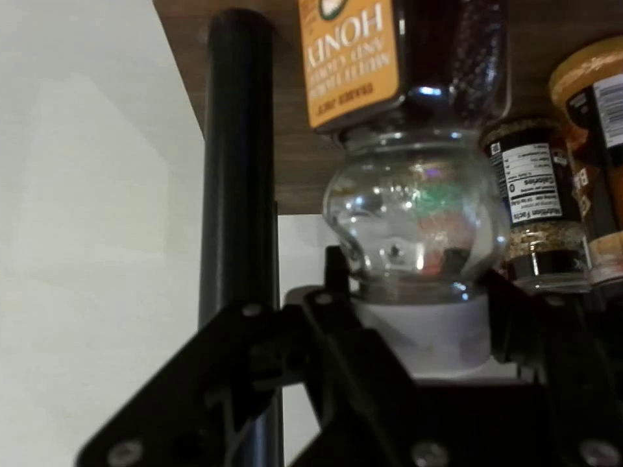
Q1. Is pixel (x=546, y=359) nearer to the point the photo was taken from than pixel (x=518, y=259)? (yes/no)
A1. Yes

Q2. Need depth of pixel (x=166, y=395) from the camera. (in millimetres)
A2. 91 mm

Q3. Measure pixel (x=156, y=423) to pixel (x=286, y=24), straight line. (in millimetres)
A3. 182 mm

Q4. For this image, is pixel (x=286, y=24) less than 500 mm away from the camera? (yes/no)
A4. Yes

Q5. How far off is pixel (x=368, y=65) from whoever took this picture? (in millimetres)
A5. 135 mm

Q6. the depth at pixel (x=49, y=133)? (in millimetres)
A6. 566 mm

